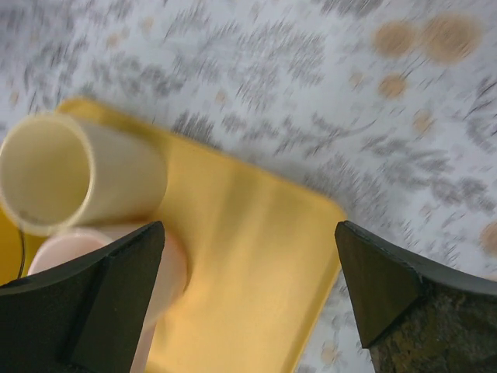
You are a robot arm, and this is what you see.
[request] State whether the pink cup appears left or right of the gripper. Tell me briefly.
[reply] left
[request] What's the forward offset of the yellow tray near (256,231) from the fingertips along the tool axis? Use cm. No need to be exact. Tell me briefly.
[reply] About 6 centimeters, forward only.
[request] How far forward, along the gripper's axis, is the pink cup from the tips of the jaws? Use cm. No need to be exact. Tell me briefly.
[reply] The pink cup: 2 centimeters.
